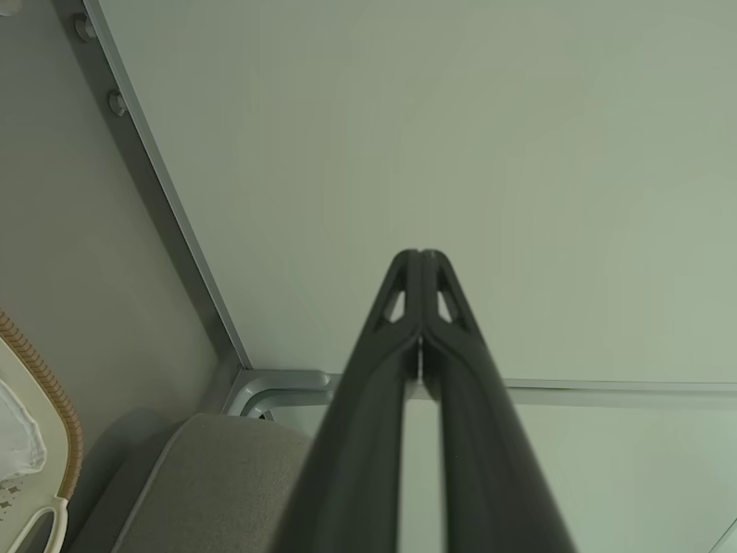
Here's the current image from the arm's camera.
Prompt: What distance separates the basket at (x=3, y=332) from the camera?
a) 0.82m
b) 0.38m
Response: b) 0.38m

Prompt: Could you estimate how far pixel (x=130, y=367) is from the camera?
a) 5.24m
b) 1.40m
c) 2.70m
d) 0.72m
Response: d) 0.72m

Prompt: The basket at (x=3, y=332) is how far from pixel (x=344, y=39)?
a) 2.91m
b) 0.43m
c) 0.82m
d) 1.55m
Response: b) 0.43m

